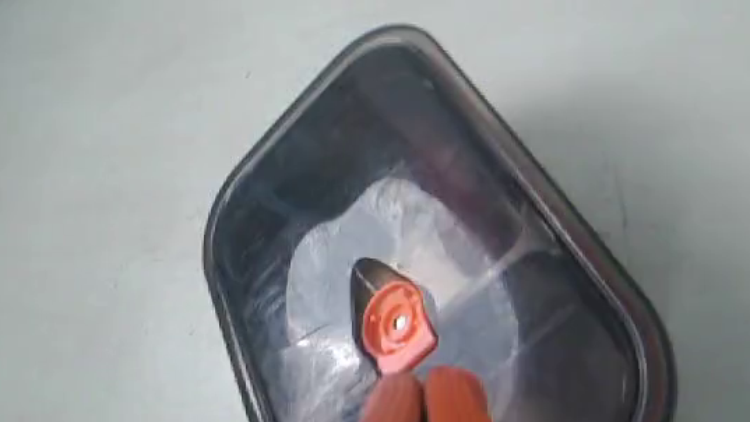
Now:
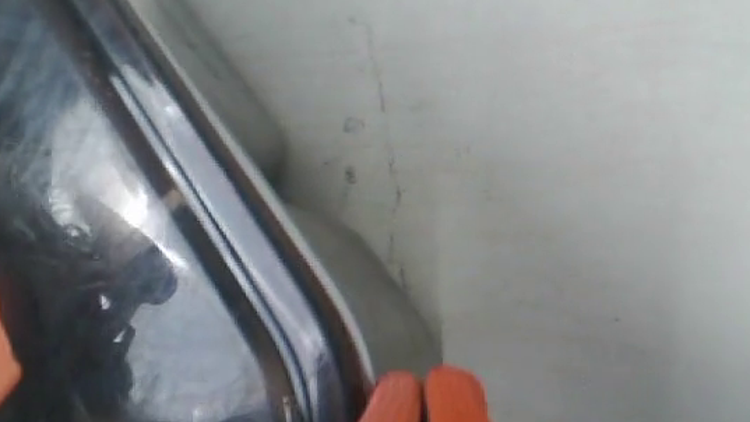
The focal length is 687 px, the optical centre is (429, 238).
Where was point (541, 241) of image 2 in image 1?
[742, 317]
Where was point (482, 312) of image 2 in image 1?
[695, 364]
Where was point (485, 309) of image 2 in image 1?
[698, 362]
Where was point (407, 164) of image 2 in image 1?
[641, 261]
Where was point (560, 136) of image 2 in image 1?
out of view
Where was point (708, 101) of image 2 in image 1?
out of view
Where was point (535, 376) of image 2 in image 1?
[736, 411]
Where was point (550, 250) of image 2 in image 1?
out of view
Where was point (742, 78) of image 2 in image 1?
out of view
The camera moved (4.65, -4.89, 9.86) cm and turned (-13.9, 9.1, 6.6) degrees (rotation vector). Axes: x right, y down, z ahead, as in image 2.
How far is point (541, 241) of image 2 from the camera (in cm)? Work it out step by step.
Same point in image 1: (742, 317)
Lens distortion: small
With the camera's turn undone = (742, 317) rotated by (13.9, -9.1, -6.6) degrees = (617, 121)
Parallax in y = 121 - 241 = -120 px
Pixels from centre = 121 - 238 = -117 px
Depth = (focal length * move down - pixels from centre * move ahead) / parallax = (687 * (-4.89) - (-117) * 9.86) / (-120) = (-3359.43 - (-1153.62)) / (-120) = -2205.81 / (-120) = 18.4 cm
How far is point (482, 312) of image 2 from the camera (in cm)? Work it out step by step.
Same point in image 1: (695, 364)
Lens distortion: small
With the camera's turn undone = (695, 364) rotated by (13.9, -9.1, -6.6) degrees = (576, 170)
Parallax in y = 170 - 312 = -142 px
Pixels from centre = 170 - 238 = -68 px
Depth = (focal length * move down - pixels from centre * move ahead) / parallax = (687 * (-4.89) - (-68) * 9.86) / (-142) = (-3359.43 - (-670.48)) / (-142) = -2688.95 / (-142) = 18.9 cm
